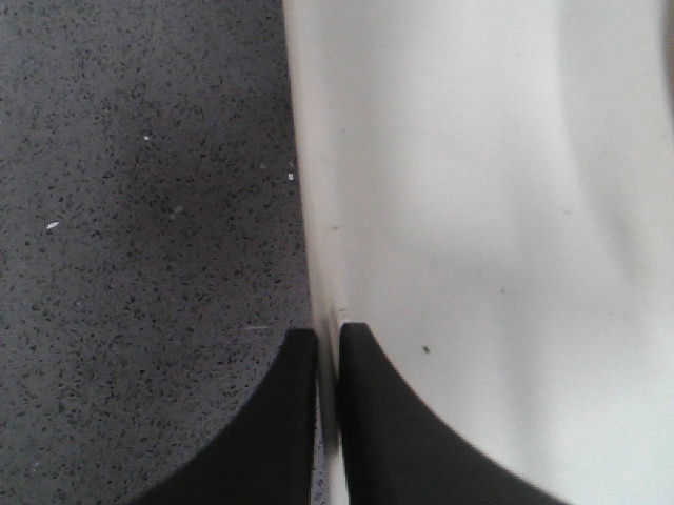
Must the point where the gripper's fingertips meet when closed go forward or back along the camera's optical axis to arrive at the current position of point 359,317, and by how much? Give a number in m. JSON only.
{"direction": "forward", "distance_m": 0.024}

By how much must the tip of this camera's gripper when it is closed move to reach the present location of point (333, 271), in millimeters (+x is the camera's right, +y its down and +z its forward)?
(2, -18, 29)

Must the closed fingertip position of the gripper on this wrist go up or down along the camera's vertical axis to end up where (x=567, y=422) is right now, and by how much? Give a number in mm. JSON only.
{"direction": "down", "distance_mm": 21}

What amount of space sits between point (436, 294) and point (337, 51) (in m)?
0.076

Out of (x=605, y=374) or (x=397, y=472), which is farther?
(x=605, y=374)

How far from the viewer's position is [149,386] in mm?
229

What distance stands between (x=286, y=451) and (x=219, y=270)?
0.176 metres

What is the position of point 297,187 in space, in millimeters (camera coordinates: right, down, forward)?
(-13, -21, 251)

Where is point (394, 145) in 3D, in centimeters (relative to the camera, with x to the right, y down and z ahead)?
(2.0, -2.5, 15.0)

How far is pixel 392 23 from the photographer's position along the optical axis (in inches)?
5.98

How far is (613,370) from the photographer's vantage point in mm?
141

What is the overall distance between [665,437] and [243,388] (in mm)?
157

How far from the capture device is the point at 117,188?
9.67 inches

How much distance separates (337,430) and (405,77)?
0.322ft

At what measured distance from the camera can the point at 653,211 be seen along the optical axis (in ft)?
0.477

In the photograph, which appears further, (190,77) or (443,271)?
(190,77)

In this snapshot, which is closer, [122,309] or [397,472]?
[397,472]

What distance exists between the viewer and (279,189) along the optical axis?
0.249 meters

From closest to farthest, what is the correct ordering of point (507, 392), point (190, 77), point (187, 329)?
1. point (507, 392)
2. point (187, 329)
3. point (190, 77)

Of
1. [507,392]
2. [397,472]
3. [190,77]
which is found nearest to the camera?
[397,472]

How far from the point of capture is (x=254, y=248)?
0.243m

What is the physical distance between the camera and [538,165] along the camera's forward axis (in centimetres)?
14.7

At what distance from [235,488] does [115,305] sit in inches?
7.63

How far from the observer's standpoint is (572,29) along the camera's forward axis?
153mm

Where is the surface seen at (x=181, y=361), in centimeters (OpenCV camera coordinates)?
(-6.4, 5.8, 23.2)

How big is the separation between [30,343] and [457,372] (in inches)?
7.43

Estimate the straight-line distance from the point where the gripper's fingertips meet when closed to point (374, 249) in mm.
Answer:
39
